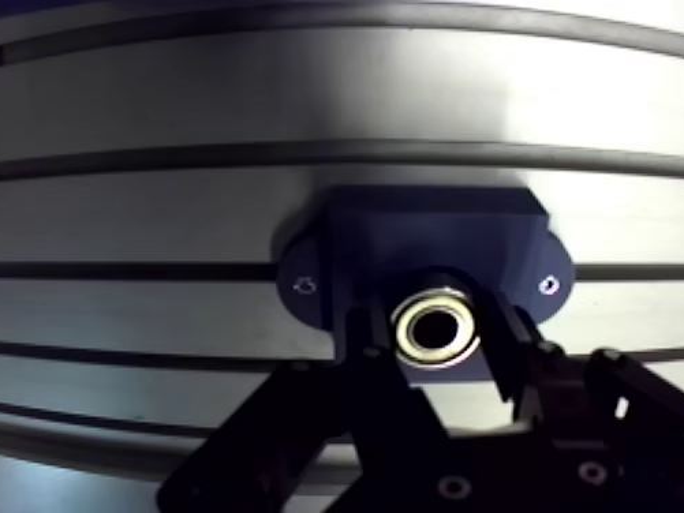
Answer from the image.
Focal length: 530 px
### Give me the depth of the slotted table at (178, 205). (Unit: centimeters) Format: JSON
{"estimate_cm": 19.8}

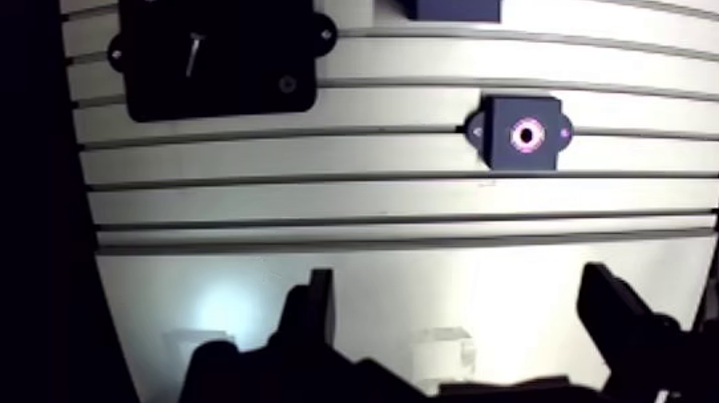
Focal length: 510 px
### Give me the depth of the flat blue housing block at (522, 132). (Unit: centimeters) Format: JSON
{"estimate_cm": 50.3}

